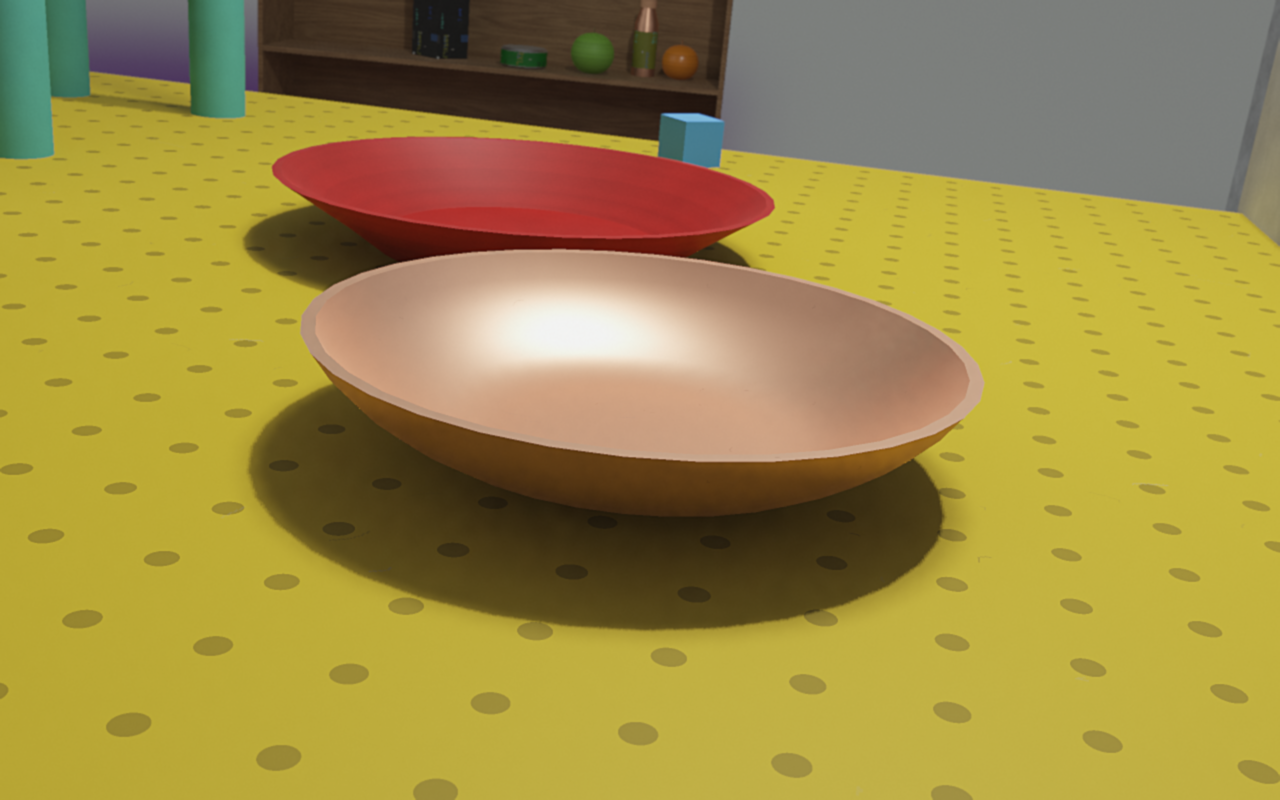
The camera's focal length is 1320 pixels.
- Please determine how far apart the plate at (x=518, y=196) and the cube at (x=691, y=139) are.
- Approx. 6.4 inches
- What distance separates the bowl at (x=639, y=377) from the camera?
- Approx. 13.1 inches
- At what distance from the camera does the plate at (x=518, y=196) appear?
- Approx. 20.5 inches
